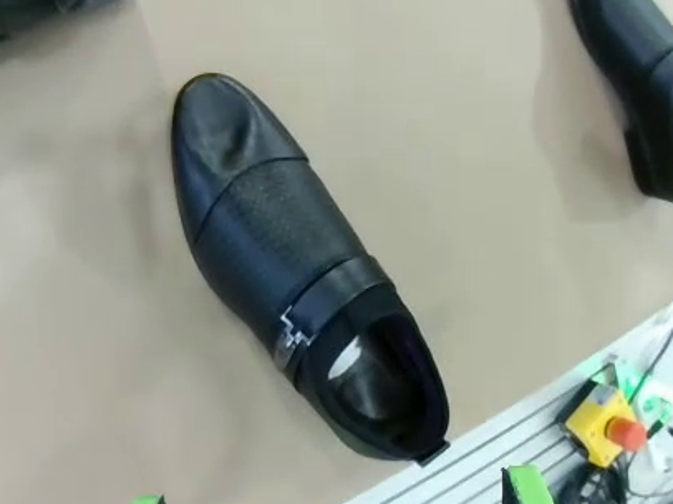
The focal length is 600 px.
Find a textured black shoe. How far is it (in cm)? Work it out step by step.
Position in the image: (277, 249)
Opposite edges: (177, 102), (421, 461)
Size in the image = sqrt((421 - 177)^2 + (461 - 102)^2) = 434 px
Actual size ≈ 26.4 cm
Distance from the camera = focal length * actual size / size in the image = 600 * 26.4 / 434 = 36.5 cm
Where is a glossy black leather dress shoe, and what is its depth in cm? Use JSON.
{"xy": [663, 83], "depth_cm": 41.2}
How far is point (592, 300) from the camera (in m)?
0.519
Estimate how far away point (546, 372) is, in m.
0.514
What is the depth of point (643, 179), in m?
0.498
